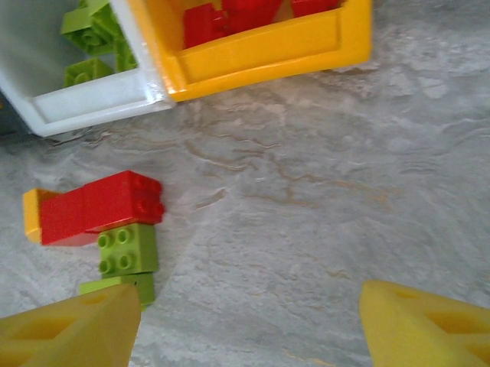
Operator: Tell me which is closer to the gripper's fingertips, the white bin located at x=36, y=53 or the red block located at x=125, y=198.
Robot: The red block
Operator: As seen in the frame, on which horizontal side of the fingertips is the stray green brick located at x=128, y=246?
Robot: Left
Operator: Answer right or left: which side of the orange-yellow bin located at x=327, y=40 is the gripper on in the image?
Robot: Left
